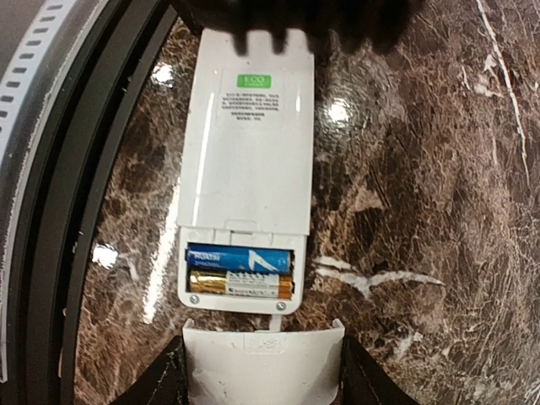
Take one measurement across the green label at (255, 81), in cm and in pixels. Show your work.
True size ≈ 1.5 cm
Endpoints: (237, 81), (271, 81)
Apparent size = 271 - 237 = 34 px
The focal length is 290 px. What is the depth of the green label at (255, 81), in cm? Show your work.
Depth = focal length × true size / apparent size = 290 × 1.5 / 34 = 12.8 cm
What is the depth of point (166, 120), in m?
0.135
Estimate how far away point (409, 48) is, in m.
0.140
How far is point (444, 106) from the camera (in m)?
0.137
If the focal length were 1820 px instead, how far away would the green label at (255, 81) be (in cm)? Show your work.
Depth = focal length × true size / apparent size = 1820 × 1.5 / 34 = 80.3 cm
